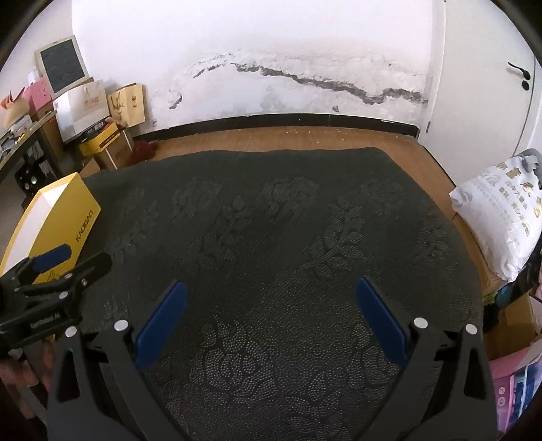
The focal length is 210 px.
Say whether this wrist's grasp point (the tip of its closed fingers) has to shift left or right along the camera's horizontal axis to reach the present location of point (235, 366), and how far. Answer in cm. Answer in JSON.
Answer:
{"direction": "left", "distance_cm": 3.9}

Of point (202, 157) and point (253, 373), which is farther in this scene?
point (202, 157)

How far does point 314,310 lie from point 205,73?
1.589 m

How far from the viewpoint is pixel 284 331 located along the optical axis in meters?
0.197

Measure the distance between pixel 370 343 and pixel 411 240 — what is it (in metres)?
0.163

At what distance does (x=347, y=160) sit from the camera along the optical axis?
387 mm

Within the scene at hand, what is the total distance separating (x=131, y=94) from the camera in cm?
107.9

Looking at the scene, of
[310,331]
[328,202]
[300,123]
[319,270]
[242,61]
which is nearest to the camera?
[310,331]

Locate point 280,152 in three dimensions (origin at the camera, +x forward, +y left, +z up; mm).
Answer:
(415, -19, 146)

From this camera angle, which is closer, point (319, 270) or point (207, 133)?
point (319, 270)

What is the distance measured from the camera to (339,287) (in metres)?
0.224

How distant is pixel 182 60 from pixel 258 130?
0.834 meters

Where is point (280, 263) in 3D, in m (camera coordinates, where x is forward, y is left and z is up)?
(0.251, -0.010, -0.049)

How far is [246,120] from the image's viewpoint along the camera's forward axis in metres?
1.457

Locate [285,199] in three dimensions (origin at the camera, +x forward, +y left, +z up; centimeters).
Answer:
(32.1, -2.0, 3.6)

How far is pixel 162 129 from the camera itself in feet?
4.842

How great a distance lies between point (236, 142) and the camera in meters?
1.373

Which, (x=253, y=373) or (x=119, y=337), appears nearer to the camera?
(x=119, y=337)

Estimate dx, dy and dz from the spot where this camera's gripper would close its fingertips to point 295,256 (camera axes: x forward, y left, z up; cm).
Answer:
(12.7, -2.8, -0.5)

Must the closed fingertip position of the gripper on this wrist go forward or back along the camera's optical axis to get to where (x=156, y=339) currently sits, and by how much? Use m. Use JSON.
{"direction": "back", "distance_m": 0.060}

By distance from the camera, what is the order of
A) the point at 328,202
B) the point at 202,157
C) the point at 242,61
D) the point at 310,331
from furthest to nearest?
1. the point at 242,61
2. the point at 202,157
3. the point at 328,202
4. the point at 310,331

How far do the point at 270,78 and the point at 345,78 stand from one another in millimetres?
542

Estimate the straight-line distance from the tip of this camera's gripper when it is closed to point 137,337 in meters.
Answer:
0.089

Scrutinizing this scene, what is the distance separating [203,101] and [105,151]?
0.821 meters

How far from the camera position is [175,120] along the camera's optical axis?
1.429m

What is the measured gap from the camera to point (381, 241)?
0.260 meters

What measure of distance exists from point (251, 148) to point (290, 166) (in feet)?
3.324
